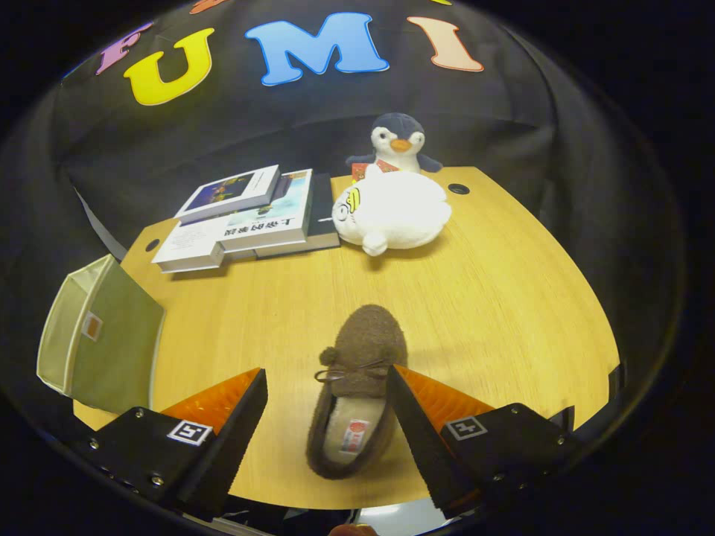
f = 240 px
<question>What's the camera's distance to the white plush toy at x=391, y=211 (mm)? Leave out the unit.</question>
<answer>351</answer>
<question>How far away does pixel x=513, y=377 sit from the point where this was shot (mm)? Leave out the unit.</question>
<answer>231</answer>
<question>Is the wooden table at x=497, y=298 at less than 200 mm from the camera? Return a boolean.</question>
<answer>false</answer>
